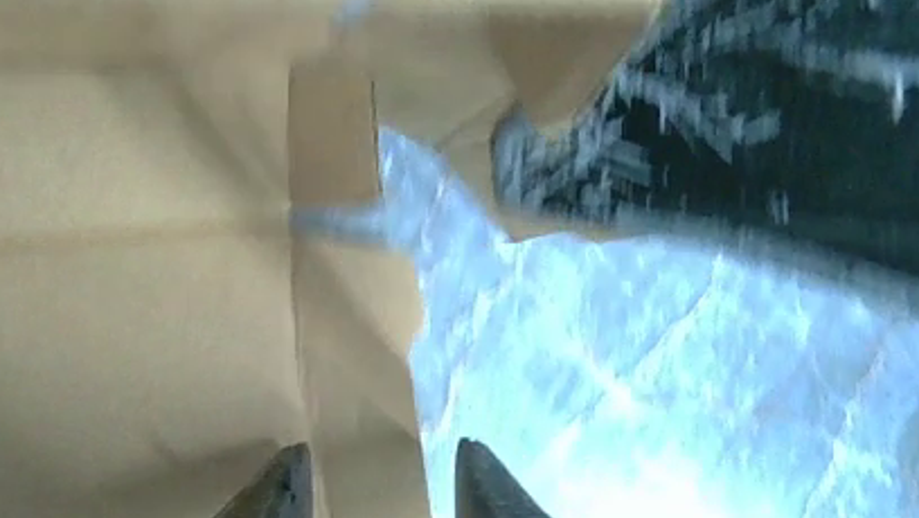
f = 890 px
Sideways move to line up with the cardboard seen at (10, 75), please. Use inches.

Should be 2.2 inches to the left.

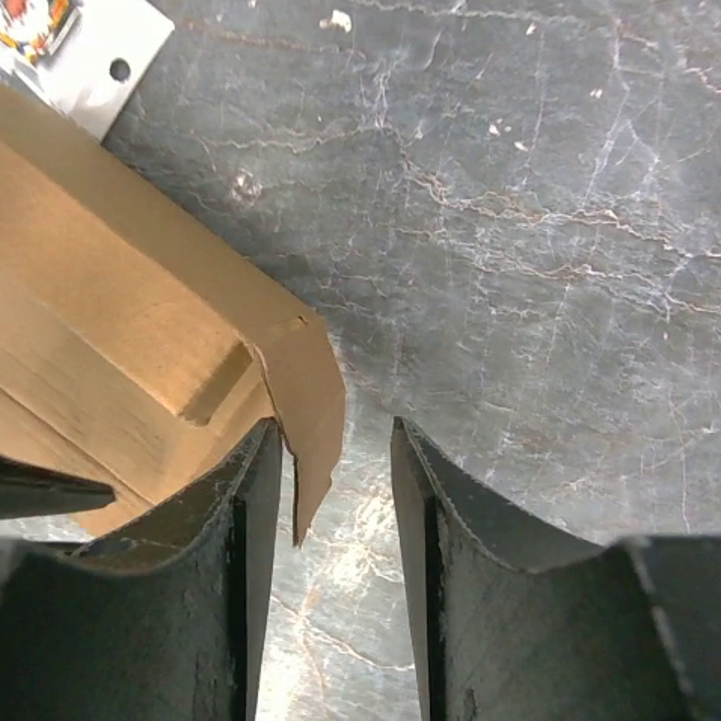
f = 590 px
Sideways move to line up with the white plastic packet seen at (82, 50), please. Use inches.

Should be 3.5 inches to the left.

